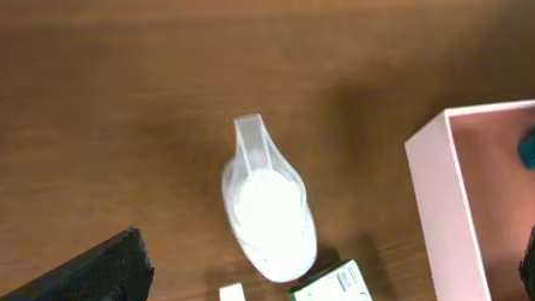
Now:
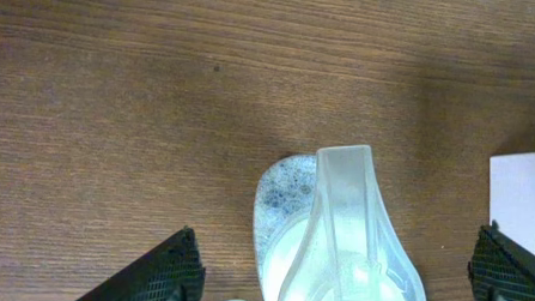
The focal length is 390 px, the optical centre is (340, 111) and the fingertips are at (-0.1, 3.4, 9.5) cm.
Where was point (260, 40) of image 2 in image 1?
[216, 95]
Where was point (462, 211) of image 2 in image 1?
[392, 187]
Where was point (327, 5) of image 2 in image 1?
[261, 60]
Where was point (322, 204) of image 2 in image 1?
[236, 148]
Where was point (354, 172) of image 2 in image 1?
[254, 130]
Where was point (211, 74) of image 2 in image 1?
[185, 126]
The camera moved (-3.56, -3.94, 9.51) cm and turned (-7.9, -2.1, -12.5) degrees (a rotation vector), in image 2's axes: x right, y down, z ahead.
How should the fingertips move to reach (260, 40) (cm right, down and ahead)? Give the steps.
In image 1: (216, 95)
Lens distortion: small
Without the rotation = (216, 95) rotated by (7.9, 2.1, 12.5) degrees = (241, 16)
Shift in y = 16 - 40 = -24 px
Pixels from centre = 16 - 111 = -95 px
Depth = (focal length * move down - pixels from centre * move ahead) / shift = (390 * (-3.94) - (-95) * 9.51) / (-24) = (-1536.6 - (-903.45)) / (-24) = -633.15 / (-24) = 26.4 cm
Right of the camera = (x - centre x) * depth / focal length = (260 - 340) * 26.4 / 390 = -5.4 cm
Down from the camera = (y - centre y) * depth / focal length = (40 - 111) * 26.4 / 390 = -4.8 cm
Offset = (right, down, depth) - fingertips = (-5.4, -4.8, 26.4) - (-0.1, 3.4, 9.5) = (-5.3, -8.2, 16.9) cm
Between the fingers? no
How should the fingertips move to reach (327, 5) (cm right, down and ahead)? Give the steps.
In image 1: (261, 60)
Lens distortion: small
Without the rotation = (261, 60) rotated by (7.9, 2.1, 12.5) degrees = (293, -10)
Shift in x = 293 - 327 = -34 px
Pixels from centre = 293 - 340 = -47 px
Depth = (focal length * move right - pixels from centre * move ahead) / shift = (390 * (-3.56) - (-47) * 9.51) / (-34) = (-1388.4 - (-446.97)) / (-34) = -941.43 / (-34) = 27.7 cm
Right of the camera = (x - centre x) * depth / focal length = (327 - 340) * 27.7 / 390 = -0.9 cm
Down from the camera = (y - centre y) * depth / focal length = (5 - 111) * 27.7 / 390 = -7.5 cm
Offset = (right, down, depth) - fingertips = (-0.9, -7.5, 27.7) - (-0.1, 3.4, 9.5) = (-0.8, -10.9, 18.2) cm
Between the fingers? no
